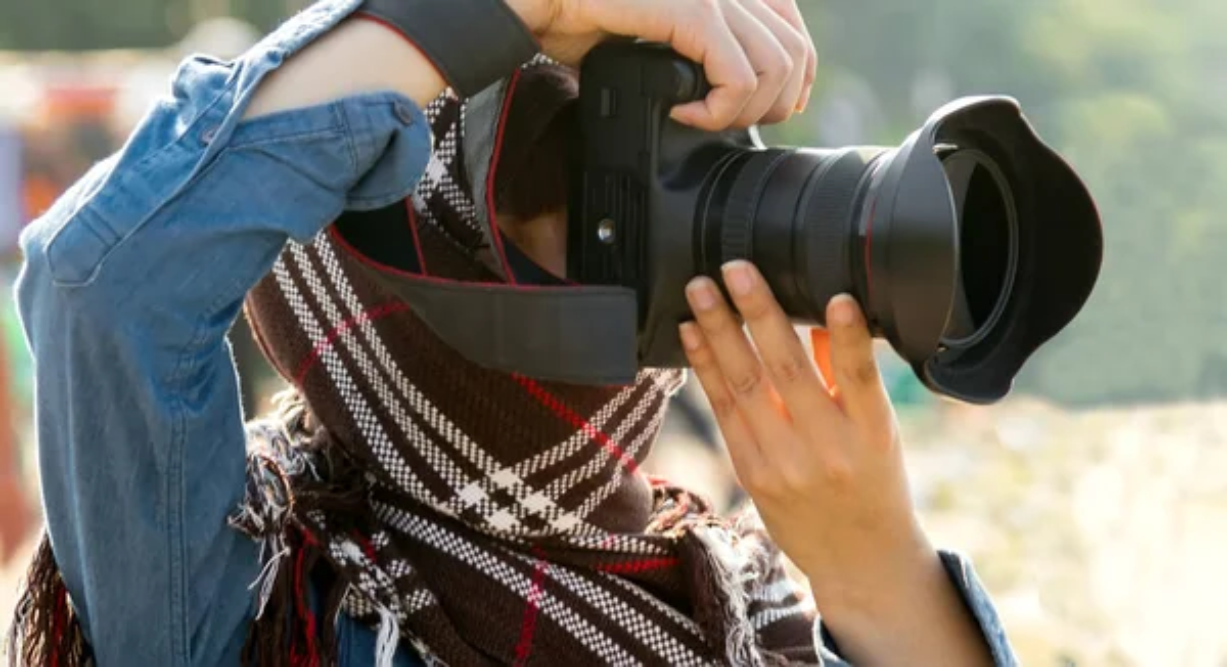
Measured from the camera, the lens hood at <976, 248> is 97.8cm away.
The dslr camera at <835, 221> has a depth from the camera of 91.6cm.
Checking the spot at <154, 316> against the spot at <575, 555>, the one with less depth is the spot at <154, 316>.
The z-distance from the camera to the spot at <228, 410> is 91.8cm.
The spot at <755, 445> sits 98.8cm from the camera.
